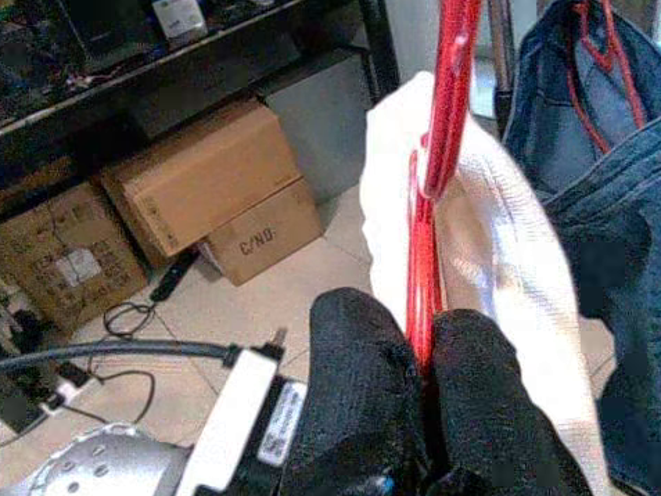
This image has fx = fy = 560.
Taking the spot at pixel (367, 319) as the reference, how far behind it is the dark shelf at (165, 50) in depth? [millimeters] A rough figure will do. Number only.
1306
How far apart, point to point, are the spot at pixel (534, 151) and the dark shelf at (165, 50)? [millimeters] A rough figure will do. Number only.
1077
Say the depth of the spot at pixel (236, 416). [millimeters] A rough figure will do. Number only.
191
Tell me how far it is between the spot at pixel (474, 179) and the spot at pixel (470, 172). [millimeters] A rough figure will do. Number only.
2
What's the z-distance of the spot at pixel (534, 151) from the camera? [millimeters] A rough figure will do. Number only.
595
